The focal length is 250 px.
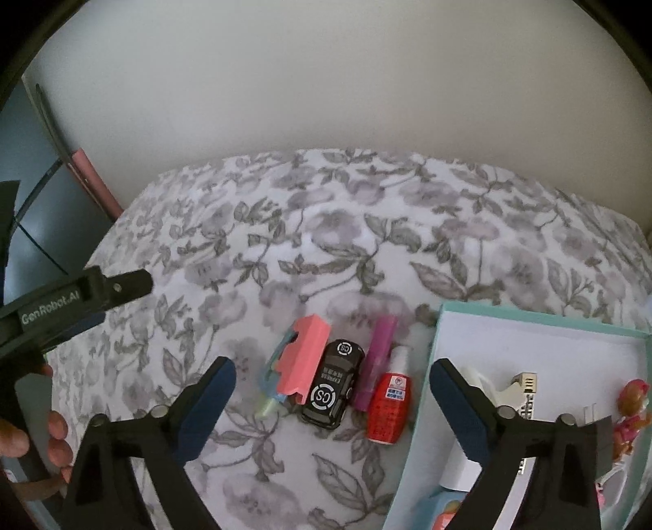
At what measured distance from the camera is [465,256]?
22.6cm

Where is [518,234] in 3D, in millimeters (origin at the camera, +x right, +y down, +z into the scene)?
(219, -62, 227)

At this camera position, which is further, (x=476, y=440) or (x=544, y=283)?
(x=544, y=283)

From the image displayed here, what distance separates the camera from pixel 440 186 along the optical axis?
291 millimetres

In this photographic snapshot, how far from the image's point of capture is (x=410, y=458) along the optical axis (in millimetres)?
148

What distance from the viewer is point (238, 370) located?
220mm

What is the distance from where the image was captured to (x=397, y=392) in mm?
165

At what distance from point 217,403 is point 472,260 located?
0.24 metres

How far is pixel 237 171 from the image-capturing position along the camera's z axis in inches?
17.49

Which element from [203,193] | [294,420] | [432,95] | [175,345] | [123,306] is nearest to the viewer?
[294,420]

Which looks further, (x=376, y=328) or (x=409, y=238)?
(x=409, y=238)

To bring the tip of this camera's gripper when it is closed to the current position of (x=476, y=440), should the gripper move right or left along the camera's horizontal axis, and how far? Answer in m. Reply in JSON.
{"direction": "right", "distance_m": 0.047}

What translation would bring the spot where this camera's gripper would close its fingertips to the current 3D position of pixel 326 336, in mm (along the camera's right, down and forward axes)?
(-5, 2, 65)

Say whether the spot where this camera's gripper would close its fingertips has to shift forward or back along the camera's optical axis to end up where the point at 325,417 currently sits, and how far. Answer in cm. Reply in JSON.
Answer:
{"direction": "forward", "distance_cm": 3.3}

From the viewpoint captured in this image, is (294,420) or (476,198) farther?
(476,198)

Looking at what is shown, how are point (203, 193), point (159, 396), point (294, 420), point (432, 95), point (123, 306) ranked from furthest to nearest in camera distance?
point (203, 193) → point (123, 306) → point (432, 95) → point (159, 396) → point (294, 420)

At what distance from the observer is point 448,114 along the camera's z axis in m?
0.30

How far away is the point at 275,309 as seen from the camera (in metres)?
0.25

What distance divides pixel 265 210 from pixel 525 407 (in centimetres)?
37.5

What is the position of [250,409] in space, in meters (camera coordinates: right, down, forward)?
(-0.071, 0.108, 0.197)

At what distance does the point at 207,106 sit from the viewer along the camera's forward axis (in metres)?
0.42

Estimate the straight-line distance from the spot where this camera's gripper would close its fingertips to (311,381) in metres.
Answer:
0.06

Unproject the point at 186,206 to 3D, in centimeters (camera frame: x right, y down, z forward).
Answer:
(-28.9, -16.3, 42.6)

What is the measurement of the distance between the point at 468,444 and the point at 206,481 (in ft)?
0.75

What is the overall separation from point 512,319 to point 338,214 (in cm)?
22.0

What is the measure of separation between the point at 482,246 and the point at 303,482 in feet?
0.89

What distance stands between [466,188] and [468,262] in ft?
0.42
